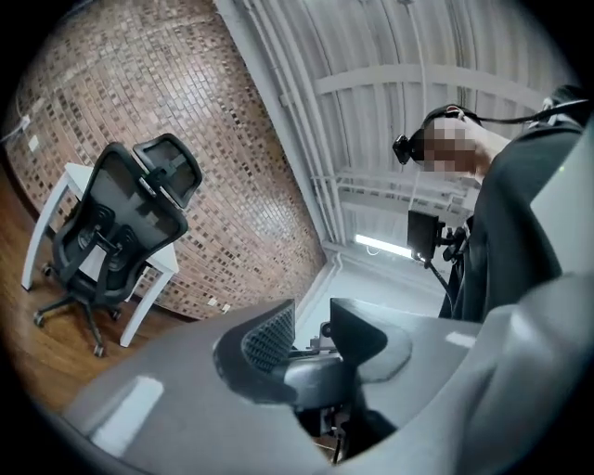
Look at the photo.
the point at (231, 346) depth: 51 mm
